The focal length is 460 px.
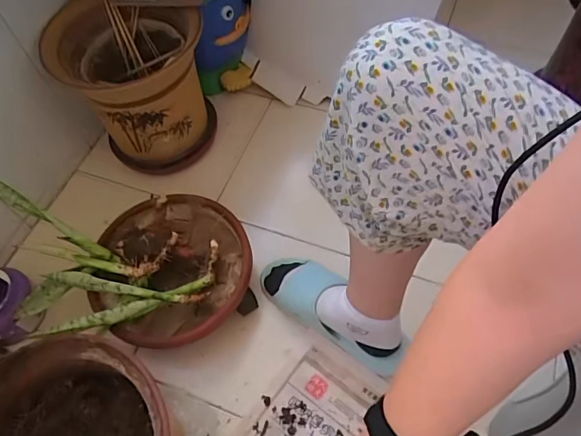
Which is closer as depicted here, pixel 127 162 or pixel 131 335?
pixel 131 335

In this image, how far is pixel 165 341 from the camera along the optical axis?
0.666 m

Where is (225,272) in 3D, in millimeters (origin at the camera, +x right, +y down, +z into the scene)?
(-103, 86, 734)

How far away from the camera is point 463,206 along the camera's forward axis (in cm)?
39.1

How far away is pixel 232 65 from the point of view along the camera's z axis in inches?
40.75

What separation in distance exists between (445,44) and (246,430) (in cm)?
56.4

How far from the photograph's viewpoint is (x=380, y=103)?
37.9cm

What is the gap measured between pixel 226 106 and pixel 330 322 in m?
0.529

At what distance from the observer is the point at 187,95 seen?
0.809m

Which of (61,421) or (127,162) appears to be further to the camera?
(127,162)

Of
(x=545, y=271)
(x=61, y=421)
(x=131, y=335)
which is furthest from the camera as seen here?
(x=131, y=335)

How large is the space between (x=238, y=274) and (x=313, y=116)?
44.0 centimetres

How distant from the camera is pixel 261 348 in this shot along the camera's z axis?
2.405 ft

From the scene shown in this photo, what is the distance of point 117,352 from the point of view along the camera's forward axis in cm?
54.5

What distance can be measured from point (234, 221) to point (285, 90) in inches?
17.08

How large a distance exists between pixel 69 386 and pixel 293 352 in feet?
1.045

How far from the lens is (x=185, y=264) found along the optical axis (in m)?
0.738

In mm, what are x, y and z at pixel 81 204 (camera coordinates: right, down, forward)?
(-396, -26, 875)

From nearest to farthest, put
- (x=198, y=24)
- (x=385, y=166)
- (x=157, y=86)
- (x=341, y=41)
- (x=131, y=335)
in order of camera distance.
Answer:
1. (x=385, y=166)
2. (x=131, y=335)
3. (x=157, y=86)
4. (x=198, y=24)
5. (x=341, y=41)

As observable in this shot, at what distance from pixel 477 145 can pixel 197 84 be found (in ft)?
1.981

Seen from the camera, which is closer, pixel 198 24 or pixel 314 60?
pixel 198 24

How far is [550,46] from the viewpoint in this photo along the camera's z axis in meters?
1.896

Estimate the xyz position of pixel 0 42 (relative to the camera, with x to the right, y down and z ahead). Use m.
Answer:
(-0.462, -0.280, 0.736)
